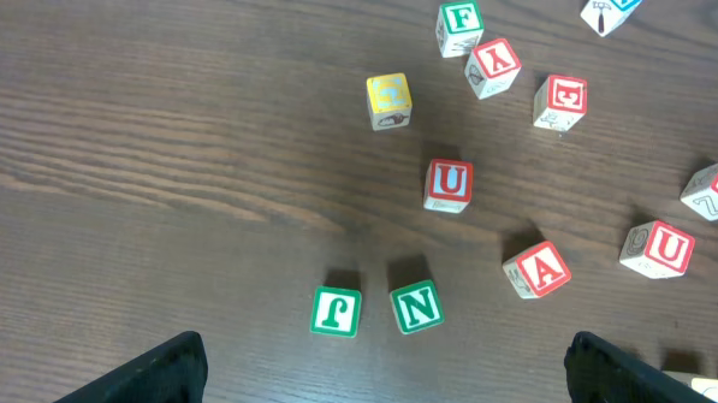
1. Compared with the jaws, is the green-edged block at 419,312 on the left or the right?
Right.
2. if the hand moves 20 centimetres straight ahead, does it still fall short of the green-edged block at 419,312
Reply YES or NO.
NO.
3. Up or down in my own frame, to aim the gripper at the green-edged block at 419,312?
Down.
